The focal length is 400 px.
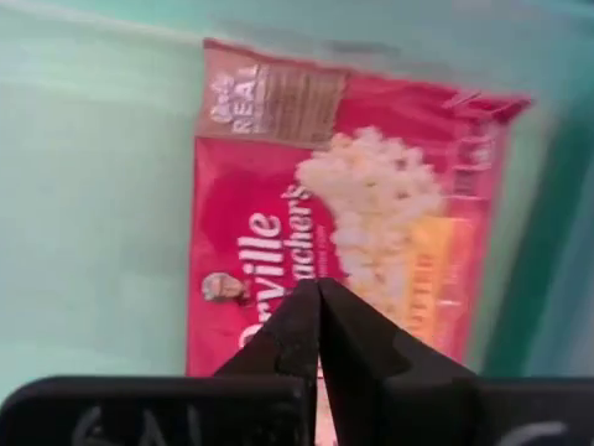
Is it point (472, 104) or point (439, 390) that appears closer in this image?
point (439, 390)

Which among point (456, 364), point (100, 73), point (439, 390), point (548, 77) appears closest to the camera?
point (439, 390)

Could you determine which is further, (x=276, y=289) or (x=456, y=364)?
(x=276, y=289)

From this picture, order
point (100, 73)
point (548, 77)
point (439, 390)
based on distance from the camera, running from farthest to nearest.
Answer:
point (548, 77), point (100, 73), point (439, 390)

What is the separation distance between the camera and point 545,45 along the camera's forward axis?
0.145m

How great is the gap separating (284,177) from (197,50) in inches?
2.01

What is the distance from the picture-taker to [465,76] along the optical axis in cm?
14.4

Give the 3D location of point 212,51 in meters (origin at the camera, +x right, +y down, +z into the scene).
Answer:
(-0.028, -0.056, 0.129)

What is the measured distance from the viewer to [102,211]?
136 millimetres

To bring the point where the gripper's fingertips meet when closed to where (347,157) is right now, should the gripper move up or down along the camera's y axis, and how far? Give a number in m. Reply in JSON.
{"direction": "up", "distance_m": 0.040}

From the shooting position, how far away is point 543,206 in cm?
15.4

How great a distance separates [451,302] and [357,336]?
0.298 feet

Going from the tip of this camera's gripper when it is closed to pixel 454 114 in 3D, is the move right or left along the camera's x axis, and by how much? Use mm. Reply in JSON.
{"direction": "right", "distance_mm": 47}

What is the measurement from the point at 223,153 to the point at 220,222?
23mm

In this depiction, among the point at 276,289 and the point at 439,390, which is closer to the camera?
the point at 439,390

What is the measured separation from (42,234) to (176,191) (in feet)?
0.164

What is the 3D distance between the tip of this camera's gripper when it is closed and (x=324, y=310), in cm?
2.3

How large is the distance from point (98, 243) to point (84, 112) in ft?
0.149

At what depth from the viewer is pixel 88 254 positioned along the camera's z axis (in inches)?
5.47

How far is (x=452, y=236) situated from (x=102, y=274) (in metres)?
0.126

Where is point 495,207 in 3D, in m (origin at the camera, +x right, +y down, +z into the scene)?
(0.071, -0.006, 0.148)

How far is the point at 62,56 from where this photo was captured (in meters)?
0.125

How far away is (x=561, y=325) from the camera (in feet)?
0.526

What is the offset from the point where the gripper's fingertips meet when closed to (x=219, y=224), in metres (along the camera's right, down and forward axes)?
(-0.030, -0.019, 0.021)

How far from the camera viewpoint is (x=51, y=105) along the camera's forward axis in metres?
0.128

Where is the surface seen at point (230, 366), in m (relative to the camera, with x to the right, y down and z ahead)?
(-0.010, 0.022, 0.060)

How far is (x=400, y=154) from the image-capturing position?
0.133 metres
